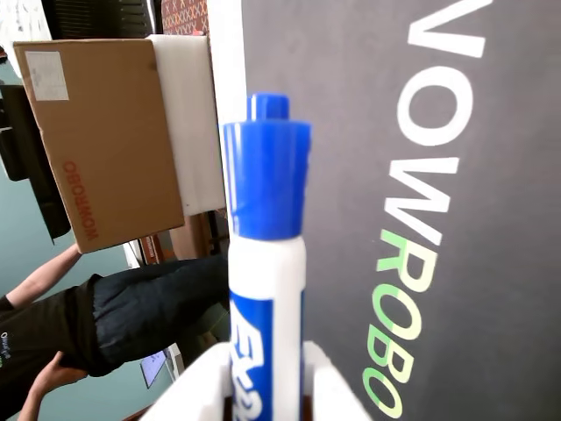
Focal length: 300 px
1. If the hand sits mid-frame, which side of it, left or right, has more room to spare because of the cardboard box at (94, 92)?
Right
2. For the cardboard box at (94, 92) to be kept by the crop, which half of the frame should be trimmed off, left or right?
Right
